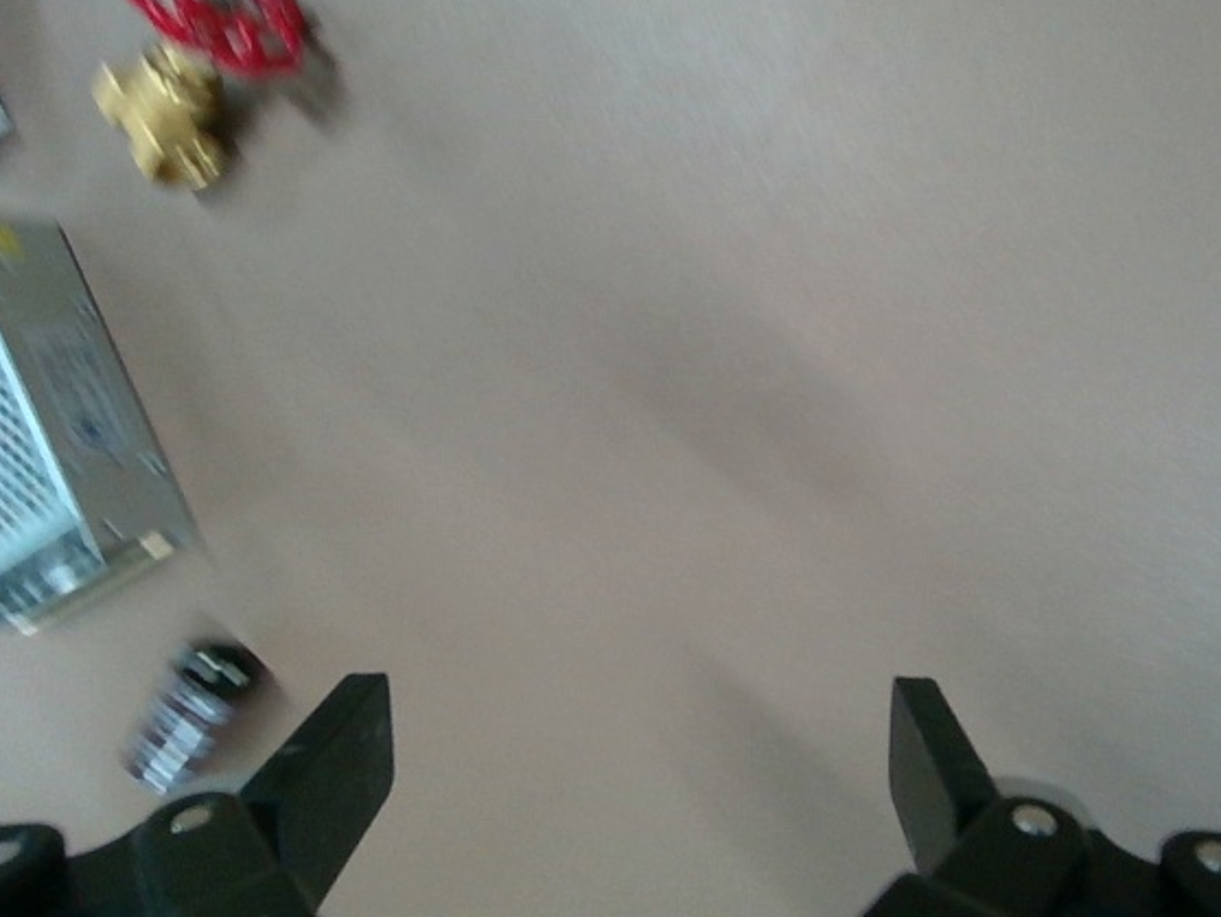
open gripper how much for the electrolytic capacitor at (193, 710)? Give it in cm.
2.6
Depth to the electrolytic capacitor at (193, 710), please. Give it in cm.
28.5
